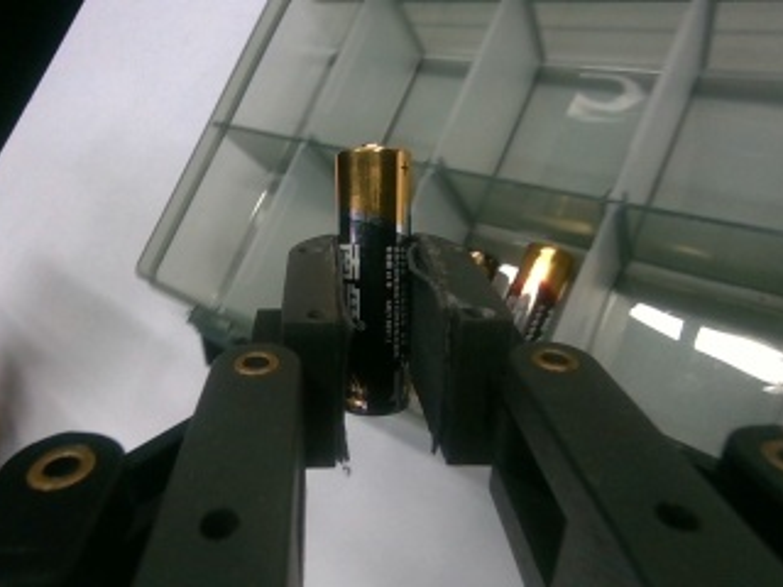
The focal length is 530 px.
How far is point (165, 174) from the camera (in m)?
0.273
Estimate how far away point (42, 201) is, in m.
0.324
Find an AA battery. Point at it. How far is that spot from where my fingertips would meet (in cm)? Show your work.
Where the fingertips would meet: pixel (376, 324), depth ≈ 11.2 cm
AA battery: pixel (373, 167), depth ≈ 8.2 cm
Forward = object depth − fingertip depth = 8.2 − 11.2 = -3.0 cm
Right of the fingertips ≈ -0.3 cm
Down from the fingertips ≈ -2.6 cm
Total distance = √(forward² + right² + down²) = √((-3.0)² + (-0.3)² + (-2.6)²) = 4.0 cm
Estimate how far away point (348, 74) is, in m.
0.179
